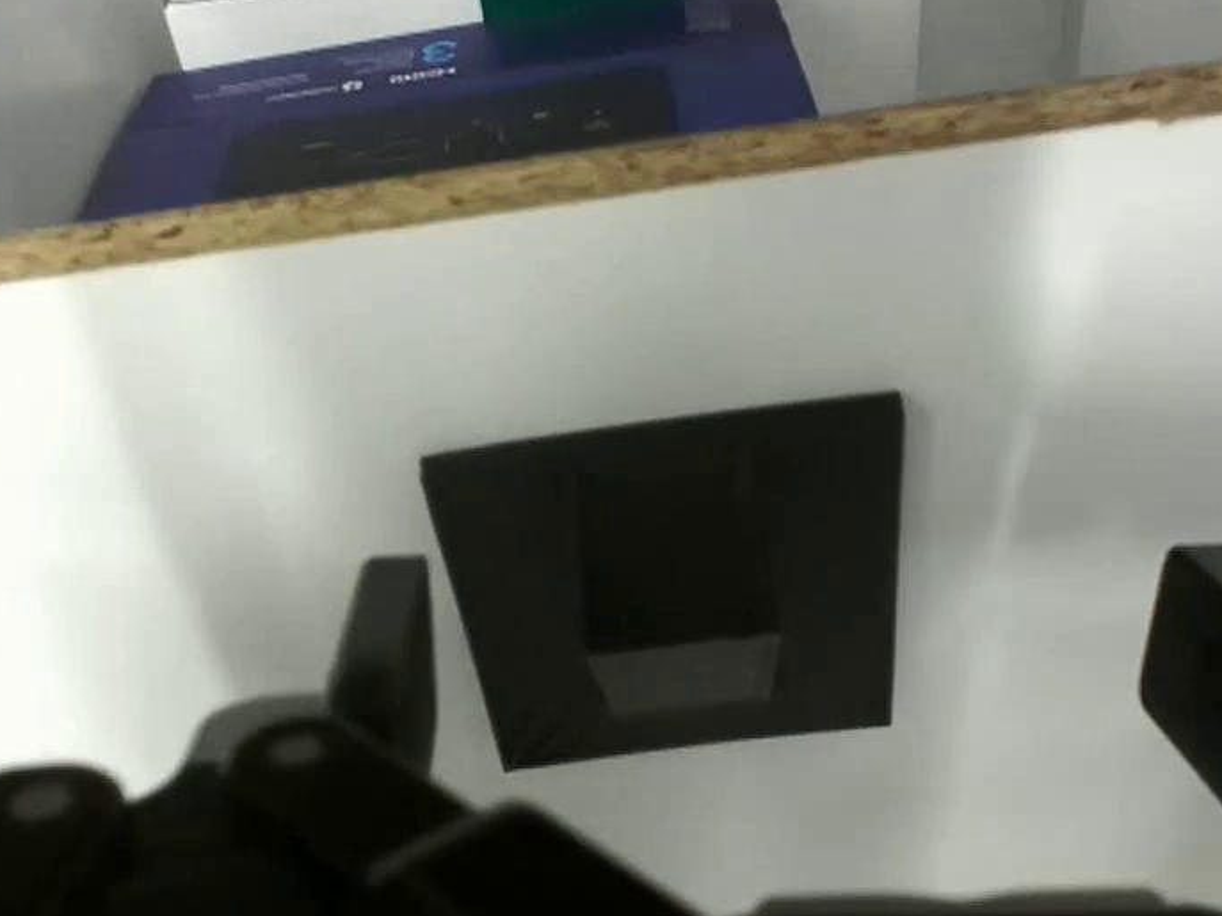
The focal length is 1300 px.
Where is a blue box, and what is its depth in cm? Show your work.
Location: (468, 95)
Opposite edges: (115, 143), (791, 47)
Span in the image = √((791 - 115)² + (143 - 47)²) = 683 px
Real span ≈ 17.3 cm
Distance = focal length × real span / span in the image = 1300 × 17.3 / 683 = 32.9 cm
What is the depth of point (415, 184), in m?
0.161
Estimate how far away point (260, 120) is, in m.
0.332
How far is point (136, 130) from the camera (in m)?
0.340
